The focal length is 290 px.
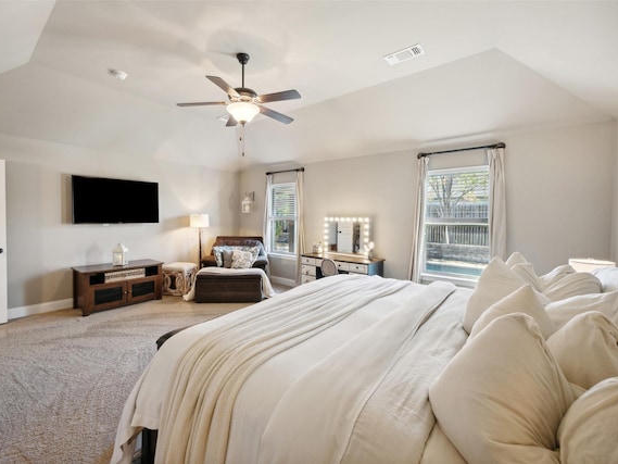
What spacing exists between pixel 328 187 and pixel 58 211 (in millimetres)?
4331

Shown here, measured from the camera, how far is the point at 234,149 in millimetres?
5864

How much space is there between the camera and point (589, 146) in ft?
10.6

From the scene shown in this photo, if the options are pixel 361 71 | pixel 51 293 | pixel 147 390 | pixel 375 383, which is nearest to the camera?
pixel 375 383

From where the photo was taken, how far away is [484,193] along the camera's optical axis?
397cm

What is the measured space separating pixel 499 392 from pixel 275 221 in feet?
18.8

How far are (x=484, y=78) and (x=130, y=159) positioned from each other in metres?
5.36

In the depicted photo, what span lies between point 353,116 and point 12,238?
5034mm

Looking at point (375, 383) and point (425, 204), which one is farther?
point (425, 204)

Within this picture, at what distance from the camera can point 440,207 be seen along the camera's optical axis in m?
4.34

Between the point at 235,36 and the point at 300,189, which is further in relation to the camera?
the point at 300,189

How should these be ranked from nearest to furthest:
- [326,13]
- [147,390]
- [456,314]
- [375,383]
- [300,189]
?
1. [375,383]
2. [147,390]
3. [456,314]
4. [326,13]
5. [300,189]

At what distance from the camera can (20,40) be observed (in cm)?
259

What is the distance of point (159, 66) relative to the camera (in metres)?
3.12

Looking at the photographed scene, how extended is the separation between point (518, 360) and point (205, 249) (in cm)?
604

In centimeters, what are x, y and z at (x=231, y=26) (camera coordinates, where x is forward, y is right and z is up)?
(243, -65, 174)

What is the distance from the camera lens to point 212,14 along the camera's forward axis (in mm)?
2296

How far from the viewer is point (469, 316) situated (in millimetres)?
1611

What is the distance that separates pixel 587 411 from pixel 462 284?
3688 millimetres

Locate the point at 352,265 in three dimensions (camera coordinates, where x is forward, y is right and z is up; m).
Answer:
(4.61, 0.70, -0.54)

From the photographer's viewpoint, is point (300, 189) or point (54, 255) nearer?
point (54, 255)

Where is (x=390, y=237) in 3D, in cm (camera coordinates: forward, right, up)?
(471, 133, -8)

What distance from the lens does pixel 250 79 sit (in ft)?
11.0
